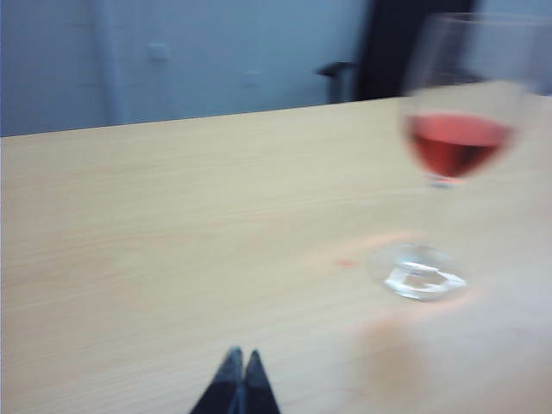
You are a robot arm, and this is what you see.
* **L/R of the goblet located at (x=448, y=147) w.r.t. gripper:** right
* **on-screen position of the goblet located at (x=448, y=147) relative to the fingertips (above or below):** above
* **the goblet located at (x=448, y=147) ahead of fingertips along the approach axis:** 6.9in
